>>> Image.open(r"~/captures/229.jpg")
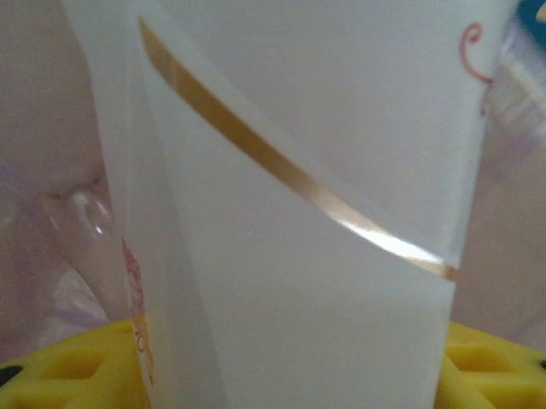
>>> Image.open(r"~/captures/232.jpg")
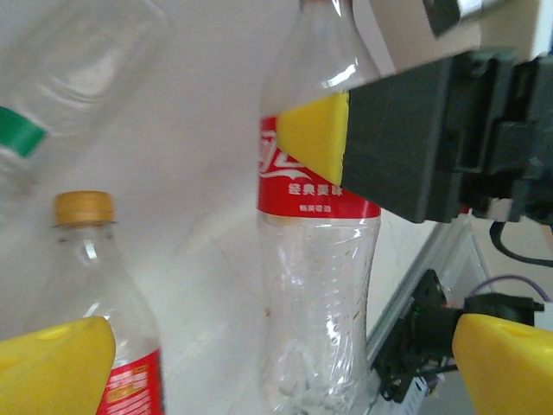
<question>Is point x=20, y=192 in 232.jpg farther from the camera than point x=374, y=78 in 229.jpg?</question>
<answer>yes</answer>
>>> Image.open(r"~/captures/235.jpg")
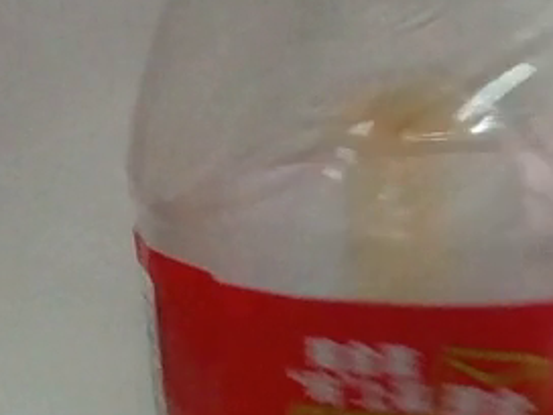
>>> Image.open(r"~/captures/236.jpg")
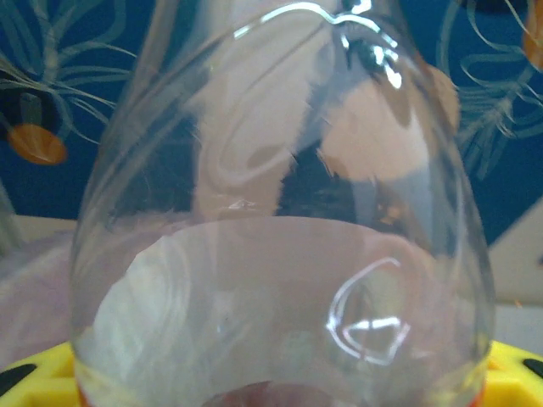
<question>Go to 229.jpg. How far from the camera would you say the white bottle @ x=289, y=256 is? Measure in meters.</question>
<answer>0.055 m</answer>
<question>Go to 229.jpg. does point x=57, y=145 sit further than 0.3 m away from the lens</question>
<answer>no</answer>
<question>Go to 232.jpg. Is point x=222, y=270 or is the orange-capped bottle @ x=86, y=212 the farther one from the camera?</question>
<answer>point x=222, y=270</answer>
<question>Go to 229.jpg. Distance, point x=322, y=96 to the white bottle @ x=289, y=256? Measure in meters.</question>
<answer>0.026 m</answer>
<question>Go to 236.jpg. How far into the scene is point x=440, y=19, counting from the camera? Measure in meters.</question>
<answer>0.328 m</answer>
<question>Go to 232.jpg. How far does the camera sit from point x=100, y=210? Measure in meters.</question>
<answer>0.190 m</answer>
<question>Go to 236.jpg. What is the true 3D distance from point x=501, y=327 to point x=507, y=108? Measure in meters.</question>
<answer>0.500 m</answer>
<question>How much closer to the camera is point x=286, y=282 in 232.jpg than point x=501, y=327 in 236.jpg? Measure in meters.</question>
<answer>0.516 m</answer>
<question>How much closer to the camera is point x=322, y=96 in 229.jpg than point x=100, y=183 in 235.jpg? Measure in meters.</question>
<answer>0.070 m</answer>
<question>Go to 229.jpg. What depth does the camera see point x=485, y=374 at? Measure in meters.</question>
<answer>0.060 m</answer>
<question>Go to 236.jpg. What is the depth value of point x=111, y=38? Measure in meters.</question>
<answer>0.323 m</answer>
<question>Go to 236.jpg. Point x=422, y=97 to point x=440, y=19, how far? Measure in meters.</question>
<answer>0.080 m</answer>
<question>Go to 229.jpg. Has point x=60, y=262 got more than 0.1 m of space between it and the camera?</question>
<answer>yes</answer>
